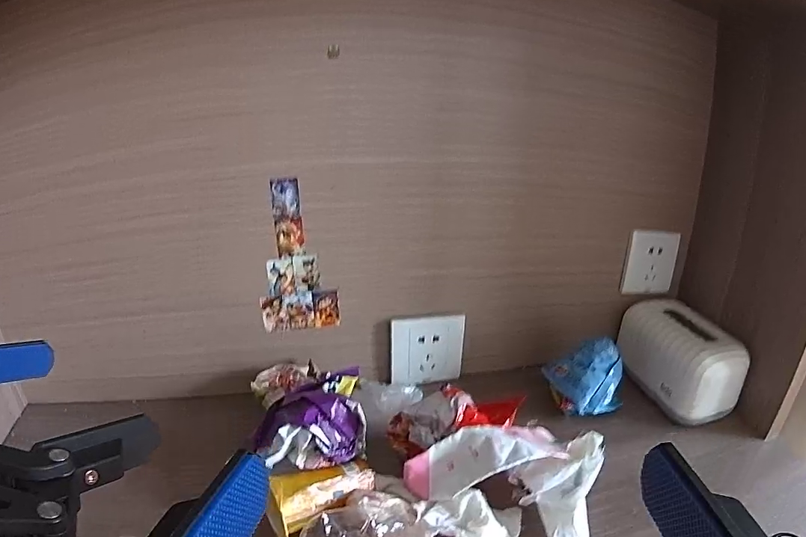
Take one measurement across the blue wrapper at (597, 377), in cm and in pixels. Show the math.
Actual size ≈ 8.4 cm
Edges: (555, 398), (622, 365)
Apparent size = √((622 − 555)² + (398 − 365)²) = 75 px
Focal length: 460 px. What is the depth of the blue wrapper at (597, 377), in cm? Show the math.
Depth = focal length × actual size / apparent size = 460 × 8.4 / 75 = 51.5 cm
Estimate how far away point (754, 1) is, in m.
0.318
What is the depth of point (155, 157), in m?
0.361
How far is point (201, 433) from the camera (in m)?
0.433
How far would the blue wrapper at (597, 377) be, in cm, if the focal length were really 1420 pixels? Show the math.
Depth = focal length × actual size / apparent size = 1420 × 8.4 / 75 = 159.0 cm
